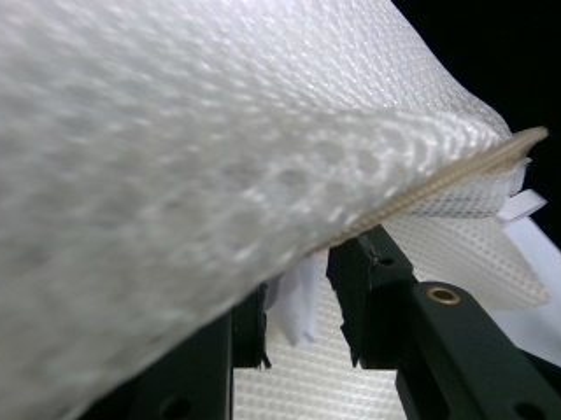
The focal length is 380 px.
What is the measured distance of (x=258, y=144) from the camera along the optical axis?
8.7 cm

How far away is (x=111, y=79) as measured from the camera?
0.082 metres

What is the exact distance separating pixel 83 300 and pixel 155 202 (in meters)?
0.022

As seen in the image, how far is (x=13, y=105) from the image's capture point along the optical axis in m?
0.070

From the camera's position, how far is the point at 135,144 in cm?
7.9

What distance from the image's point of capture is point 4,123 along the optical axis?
0.224ft

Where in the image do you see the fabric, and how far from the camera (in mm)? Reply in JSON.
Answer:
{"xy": [156, 158], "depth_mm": 79}

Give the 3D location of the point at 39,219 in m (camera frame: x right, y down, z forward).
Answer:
(-0.044, 0.002, 0.067)

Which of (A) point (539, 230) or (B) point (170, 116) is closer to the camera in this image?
(B) point (170, 116)

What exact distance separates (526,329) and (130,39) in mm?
285

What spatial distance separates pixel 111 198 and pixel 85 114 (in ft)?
0.064

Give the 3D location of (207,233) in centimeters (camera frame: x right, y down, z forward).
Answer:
(-1.4, 0.5, 7.5)

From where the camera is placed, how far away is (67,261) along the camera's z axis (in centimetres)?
6.6

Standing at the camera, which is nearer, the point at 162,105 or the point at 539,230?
the point at 162,105

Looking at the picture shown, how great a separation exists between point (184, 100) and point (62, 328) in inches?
2.14

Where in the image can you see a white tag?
[297, 303]

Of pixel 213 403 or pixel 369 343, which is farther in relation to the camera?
pixel 369 343

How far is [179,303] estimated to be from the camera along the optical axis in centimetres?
6.7

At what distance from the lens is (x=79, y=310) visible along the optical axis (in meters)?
0.062
